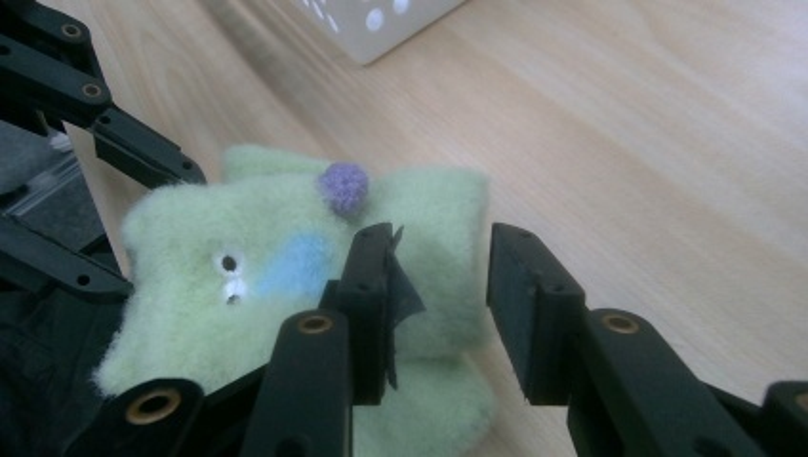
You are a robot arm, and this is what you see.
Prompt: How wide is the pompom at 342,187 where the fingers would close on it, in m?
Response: 0.011 meters.

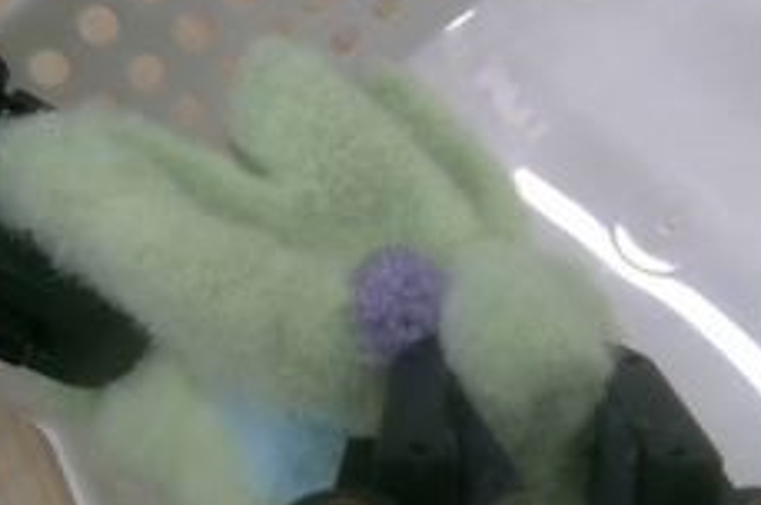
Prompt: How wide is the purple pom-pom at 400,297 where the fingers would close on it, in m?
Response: 0.013 meters.

